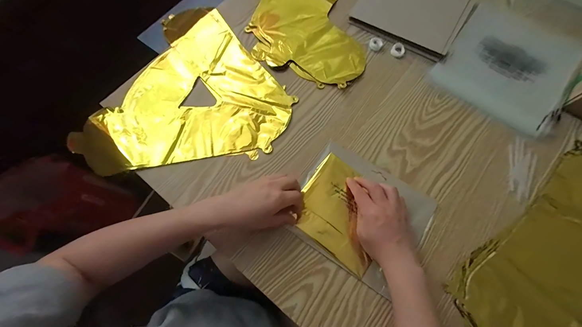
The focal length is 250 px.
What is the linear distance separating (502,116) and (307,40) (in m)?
0.378

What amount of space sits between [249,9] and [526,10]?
576 mm

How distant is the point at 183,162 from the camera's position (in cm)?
42.1

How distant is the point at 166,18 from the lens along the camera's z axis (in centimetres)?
54.9

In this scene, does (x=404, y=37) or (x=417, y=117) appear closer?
(x=417, y=117)

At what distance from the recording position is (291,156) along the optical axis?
42.0 centimetres

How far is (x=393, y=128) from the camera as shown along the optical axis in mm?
436

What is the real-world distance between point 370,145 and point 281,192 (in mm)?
186

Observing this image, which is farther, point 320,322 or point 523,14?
point 523,14

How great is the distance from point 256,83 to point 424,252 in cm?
39.7

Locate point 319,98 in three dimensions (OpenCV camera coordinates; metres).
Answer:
(0.051, -0.120, 0.461)

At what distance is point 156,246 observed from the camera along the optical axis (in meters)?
0.320

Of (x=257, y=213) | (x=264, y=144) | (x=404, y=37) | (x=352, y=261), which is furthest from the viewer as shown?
(x=404, y=37)

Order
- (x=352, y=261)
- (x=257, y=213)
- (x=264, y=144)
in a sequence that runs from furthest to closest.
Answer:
1. (x=264, y=144)
2. (x=352, y=261)
3. (x=257, y=213)

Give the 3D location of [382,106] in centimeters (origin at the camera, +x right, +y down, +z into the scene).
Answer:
(16.4, -10.2, 45.0)

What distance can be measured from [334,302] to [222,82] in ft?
1.350

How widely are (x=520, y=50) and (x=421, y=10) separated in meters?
0.200

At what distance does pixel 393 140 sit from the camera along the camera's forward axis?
428 mm

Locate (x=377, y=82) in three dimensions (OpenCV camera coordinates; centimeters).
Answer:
(16.1, -15.0, 46.6)

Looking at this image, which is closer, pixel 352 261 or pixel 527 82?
pixel 352 261

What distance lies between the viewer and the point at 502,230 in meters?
0.371

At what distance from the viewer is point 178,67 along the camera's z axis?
1.568 ft

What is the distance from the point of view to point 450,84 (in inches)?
18.16
